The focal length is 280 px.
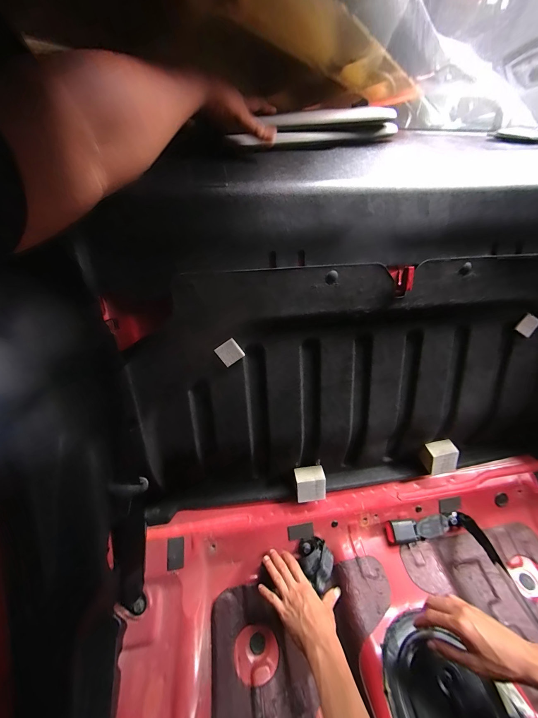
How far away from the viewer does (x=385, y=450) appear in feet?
2.287

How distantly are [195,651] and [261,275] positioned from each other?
0.752 meters

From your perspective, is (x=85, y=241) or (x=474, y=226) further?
(x=474, y=226)

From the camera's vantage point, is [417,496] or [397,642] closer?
[397,642]

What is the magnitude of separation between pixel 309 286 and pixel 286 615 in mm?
613

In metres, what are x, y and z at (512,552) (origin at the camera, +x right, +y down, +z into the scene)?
(0.602, 0.478, 0.693)

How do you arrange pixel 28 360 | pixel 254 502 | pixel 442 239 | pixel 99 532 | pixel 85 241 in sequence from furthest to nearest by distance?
1. pixel 254 502
2. pixel 99 532
3. pixel 442 239
4. pixel 28 360
5. pixel 85 241

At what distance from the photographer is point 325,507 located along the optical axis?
0.684 meters

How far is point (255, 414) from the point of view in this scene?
591 millimetres

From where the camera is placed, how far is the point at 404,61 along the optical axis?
587mm

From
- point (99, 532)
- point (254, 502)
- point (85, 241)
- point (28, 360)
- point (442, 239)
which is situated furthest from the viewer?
point (254, 502)

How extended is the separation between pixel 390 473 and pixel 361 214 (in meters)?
0.606

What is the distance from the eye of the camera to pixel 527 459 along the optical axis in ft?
2.531

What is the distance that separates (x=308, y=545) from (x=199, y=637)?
0.940 feet

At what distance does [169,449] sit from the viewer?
58.7 cm

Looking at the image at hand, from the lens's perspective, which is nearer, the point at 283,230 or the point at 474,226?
the point at 283,230

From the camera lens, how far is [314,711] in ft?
1.692

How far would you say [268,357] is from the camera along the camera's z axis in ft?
1.776

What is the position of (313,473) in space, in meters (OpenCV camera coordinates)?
(0.102, 0.265, 0.652)

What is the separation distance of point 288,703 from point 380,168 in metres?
0.989

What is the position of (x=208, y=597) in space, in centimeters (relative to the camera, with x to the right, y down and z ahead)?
(-13.4, 52.8, 62.1)

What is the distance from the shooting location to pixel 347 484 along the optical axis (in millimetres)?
695

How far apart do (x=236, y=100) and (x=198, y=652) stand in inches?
38.99
